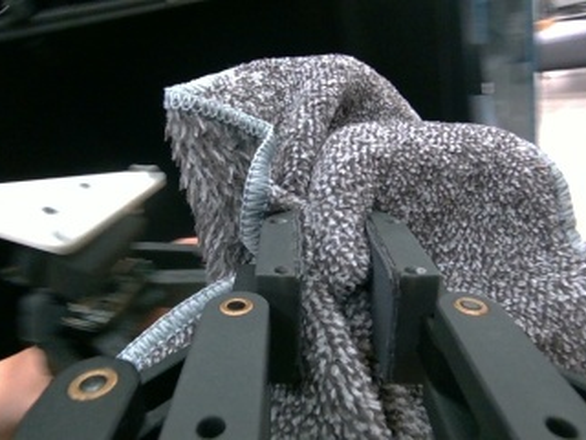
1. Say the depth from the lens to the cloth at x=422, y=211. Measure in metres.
0.105 metres
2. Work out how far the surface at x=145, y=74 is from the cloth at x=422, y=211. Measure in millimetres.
1010 millimetres
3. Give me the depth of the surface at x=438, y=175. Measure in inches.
4.1 inches
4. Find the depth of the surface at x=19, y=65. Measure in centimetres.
82.6 centimetres
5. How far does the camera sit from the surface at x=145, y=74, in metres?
0.967 metres
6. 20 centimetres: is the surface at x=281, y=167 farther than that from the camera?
No
